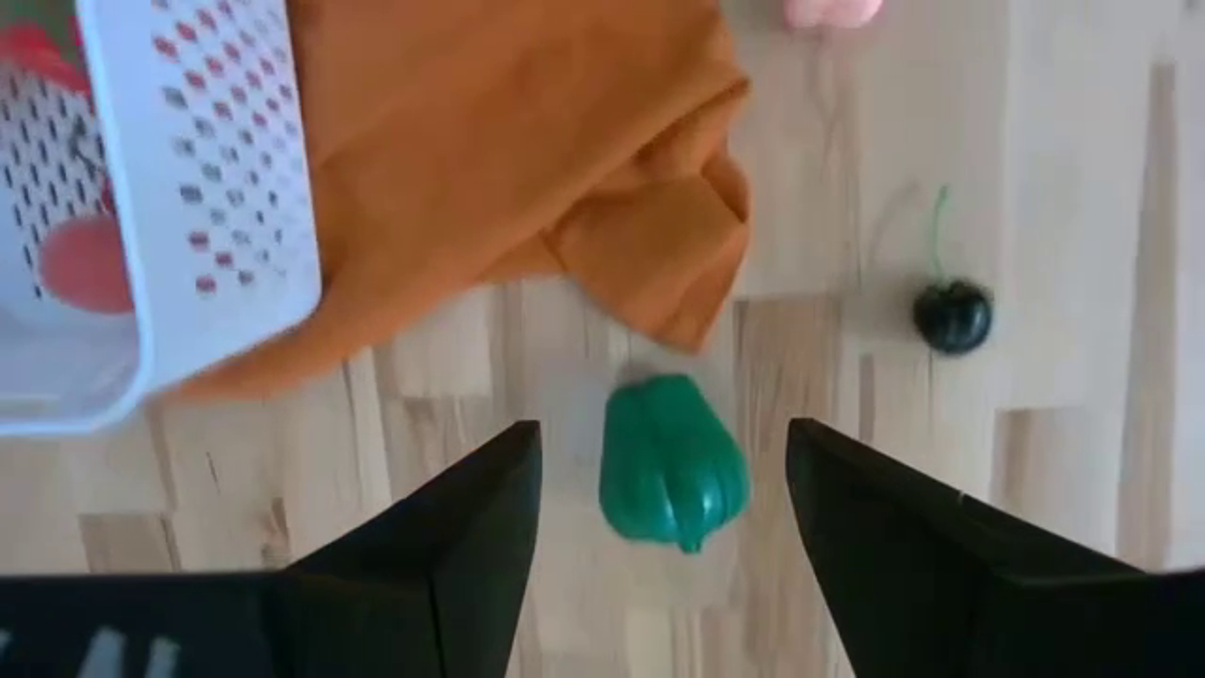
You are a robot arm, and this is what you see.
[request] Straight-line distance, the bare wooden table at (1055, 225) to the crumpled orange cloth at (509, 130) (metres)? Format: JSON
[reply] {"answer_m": 0.185}
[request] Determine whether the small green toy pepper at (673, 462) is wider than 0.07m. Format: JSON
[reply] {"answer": false}
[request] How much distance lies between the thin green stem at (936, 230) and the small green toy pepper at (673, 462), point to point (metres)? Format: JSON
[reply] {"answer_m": 0.120}
